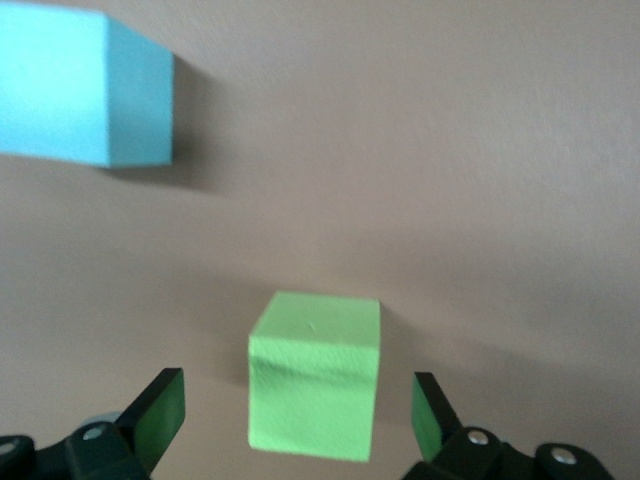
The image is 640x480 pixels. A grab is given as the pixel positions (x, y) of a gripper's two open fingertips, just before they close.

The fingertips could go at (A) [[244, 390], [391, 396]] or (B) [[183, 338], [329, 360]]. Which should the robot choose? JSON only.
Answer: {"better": "A", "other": "finger_hits_object"}

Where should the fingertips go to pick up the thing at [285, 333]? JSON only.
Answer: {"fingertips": [[242, 358], [393, 375]]}

